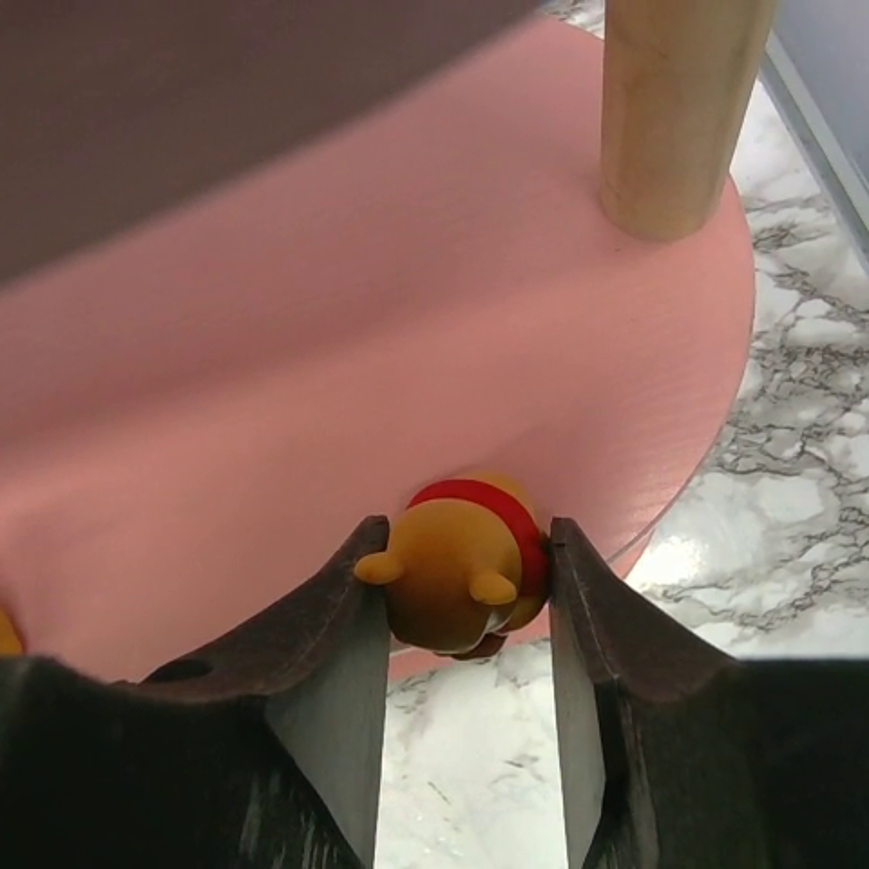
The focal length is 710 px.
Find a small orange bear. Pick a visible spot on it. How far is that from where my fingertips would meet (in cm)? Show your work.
Where the fingertips would meet: pixel (473, 532), depth ≈ 14.9 cm
Small orange bear: pixel (458, 569), depth ≈ 11.8 cm
Forward = object depth - fingertip depth = 11.8 - 14.9 = -3.1 cm
Right of the fingertips ≈ -0.1 cm
Down from the fingertips ≈ 0.2 cm
Total distance = √(forward² + right² + down²) = √((-3.1)² + (-0.1)² + 0.2²) = 3.1 cm
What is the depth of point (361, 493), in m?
0.16
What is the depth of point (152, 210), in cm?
19.0
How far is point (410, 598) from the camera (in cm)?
11.8
